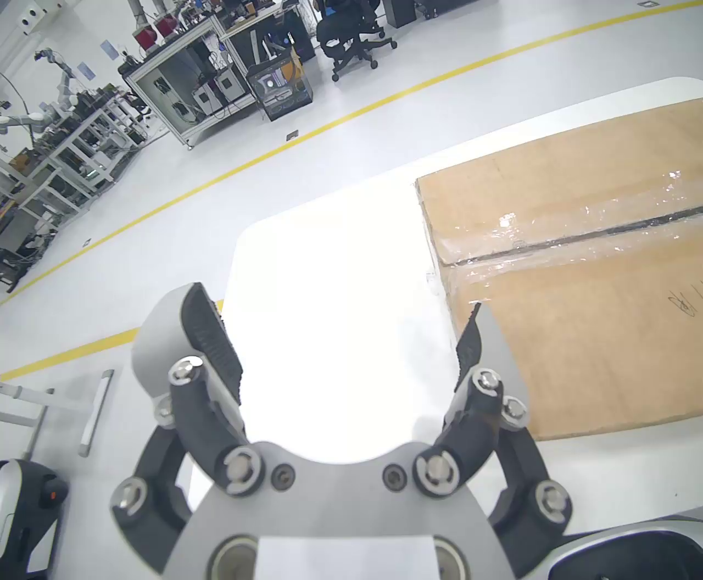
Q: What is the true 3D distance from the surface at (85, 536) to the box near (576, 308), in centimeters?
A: Straight line: 191.4 cm.
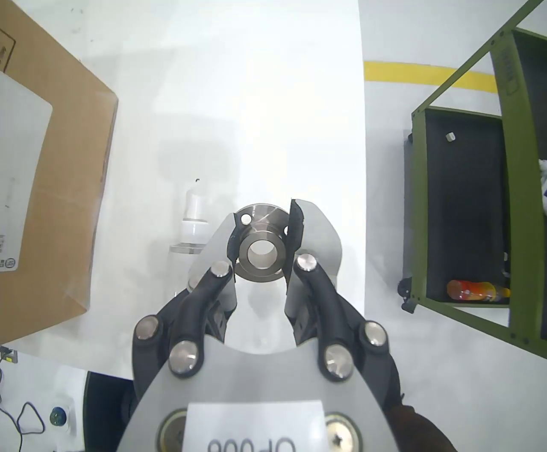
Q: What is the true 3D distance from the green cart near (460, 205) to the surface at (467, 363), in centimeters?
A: Straight line: 62.9 cm.
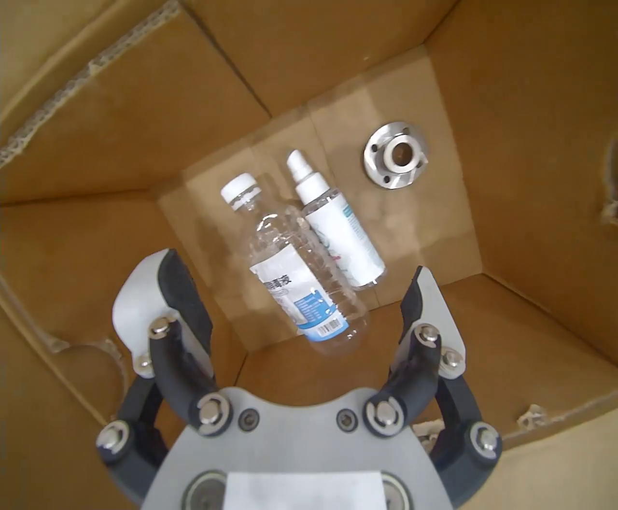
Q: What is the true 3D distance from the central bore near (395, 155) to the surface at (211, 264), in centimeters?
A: Straight line: 21.4 cm.
